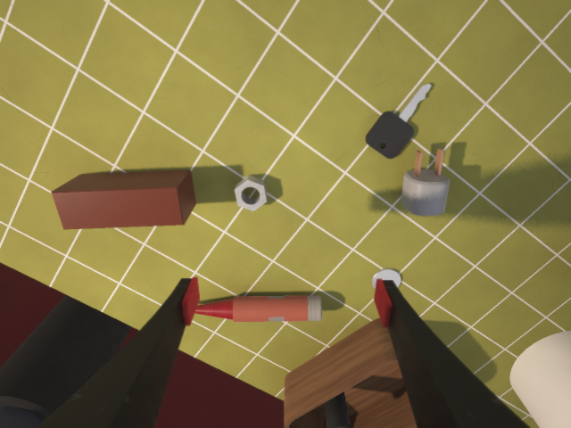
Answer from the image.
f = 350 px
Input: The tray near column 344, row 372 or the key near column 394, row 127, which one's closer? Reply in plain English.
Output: Weighing the key near column 394, row 127 against the tray near column 344, row 372 for camera distance, the nearer is the key.
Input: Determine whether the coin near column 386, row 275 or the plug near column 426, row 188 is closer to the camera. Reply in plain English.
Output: Of the coin near column 386, row 275 and the plug near column 426, row 188, nearest the camera position is the plug.
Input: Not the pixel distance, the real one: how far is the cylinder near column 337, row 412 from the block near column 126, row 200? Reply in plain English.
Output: The cylinder near column 337, row 412 and the block near column 126, row 200 are 0.216 m apart.
